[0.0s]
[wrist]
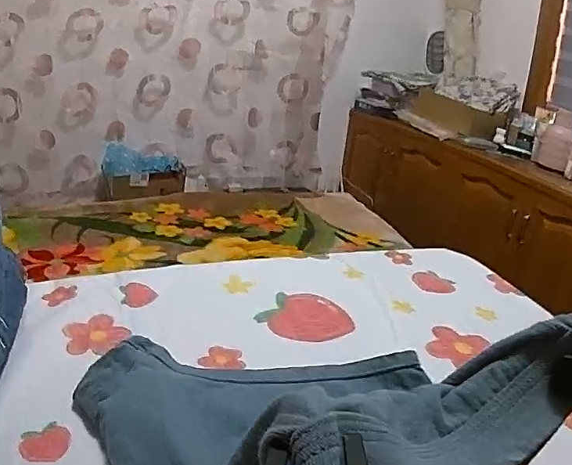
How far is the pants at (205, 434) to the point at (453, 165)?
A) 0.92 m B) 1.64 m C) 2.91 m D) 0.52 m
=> B) 1.64 m
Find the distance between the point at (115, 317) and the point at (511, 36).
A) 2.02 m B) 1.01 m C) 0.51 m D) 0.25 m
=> A) 2.02 m
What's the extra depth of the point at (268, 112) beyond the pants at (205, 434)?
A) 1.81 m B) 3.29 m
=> A) 1.81 m
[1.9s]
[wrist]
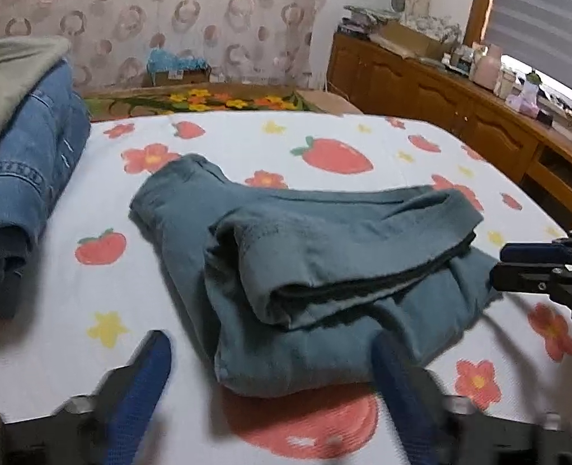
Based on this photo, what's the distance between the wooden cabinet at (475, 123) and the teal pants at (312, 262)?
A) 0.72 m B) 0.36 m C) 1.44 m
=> C) 1.44 m
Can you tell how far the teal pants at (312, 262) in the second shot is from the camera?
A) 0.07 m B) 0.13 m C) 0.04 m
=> B) 0.13 m
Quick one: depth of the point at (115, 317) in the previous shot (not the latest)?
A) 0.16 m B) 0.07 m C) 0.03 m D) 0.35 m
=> D) 0.35 m
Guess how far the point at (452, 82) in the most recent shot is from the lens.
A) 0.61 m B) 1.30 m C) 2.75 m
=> B) 1.30 m
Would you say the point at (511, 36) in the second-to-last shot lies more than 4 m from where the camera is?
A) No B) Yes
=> A) No
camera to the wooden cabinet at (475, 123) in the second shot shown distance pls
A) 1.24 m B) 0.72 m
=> A) 1.24 m
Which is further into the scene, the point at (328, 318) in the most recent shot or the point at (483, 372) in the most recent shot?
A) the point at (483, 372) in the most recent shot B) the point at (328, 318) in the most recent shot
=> A) the point at (483, 372) in the most recent shot
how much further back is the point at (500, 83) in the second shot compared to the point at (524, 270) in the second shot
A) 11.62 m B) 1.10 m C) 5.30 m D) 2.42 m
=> B) 1.10 m
